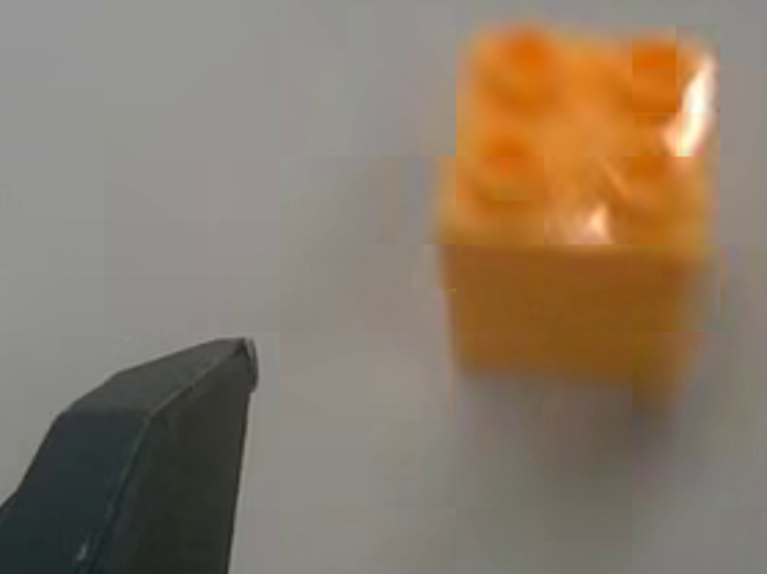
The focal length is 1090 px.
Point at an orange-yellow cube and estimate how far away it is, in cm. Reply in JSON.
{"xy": [575, 185], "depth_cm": 12.8}
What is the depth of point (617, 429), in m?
0.14
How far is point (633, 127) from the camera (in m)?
0.13
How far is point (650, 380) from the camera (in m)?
0.14
